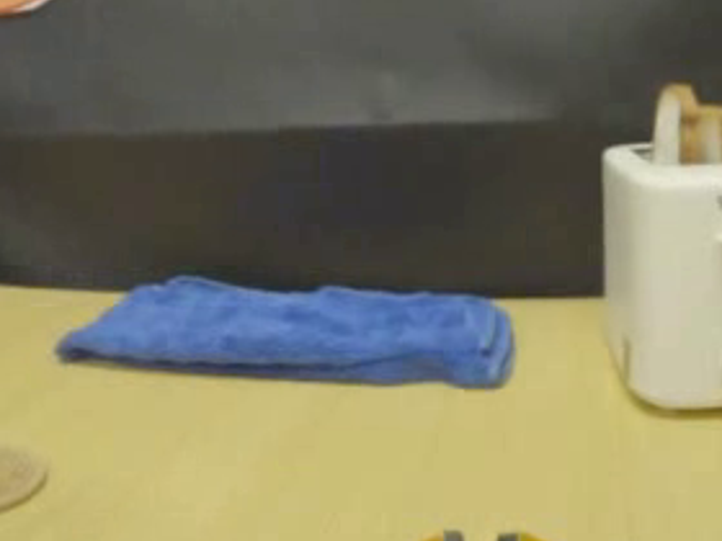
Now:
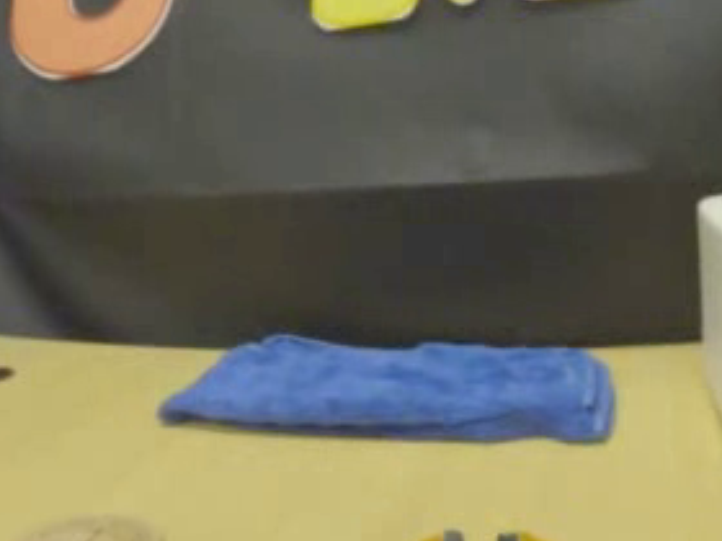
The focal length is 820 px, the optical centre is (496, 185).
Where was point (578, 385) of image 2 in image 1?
[477, 330]
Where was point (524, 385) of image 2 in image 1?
[422, 329]
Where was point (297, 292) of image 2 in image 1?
[202, 236]
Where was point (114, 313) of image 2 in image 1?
[20, 251]
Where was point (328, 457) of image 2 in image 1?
[220, 395]
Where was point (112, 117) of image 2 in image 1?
[28, 55]
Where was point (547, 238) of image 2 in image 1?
[452, 186]
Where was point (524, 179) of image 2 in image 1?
[431, 125]
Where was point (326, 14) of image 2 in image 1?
out of view
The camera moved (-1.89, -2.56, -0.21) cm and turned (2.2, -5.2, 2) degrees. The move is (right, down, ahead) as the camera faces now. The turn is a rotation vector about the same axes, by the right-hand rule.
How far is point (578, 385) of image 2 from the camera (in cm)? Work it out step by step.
Same point in image 1: (477, 330)
Lens distortion: too large to triangulate
Depth by eye ≈ 62.2 cm
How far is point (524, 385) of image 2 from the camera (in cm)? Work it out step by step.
Same point in image 1: (422, 329)
Lens distortion: too large to triangulate
Depth by eye ≈ 62.7 cm
